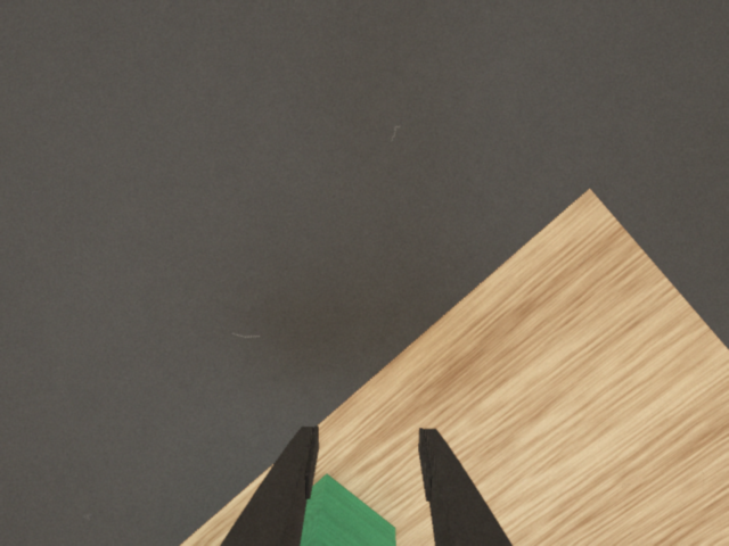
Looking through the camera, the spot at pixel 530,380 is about 26.5 cm away.
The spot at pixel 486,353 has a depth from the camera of 26.1 cm.
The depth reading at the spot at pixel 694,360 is 25.8 cm.
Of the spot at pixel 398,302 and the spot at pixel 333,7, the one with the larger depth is the spot at pixel 398,302.
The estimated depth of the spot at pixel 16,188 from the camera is 24.6 cm.
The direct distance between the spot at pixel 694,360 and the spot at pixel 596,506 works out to 10.8 cm.
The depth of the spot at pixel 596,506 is 28.6 cm.
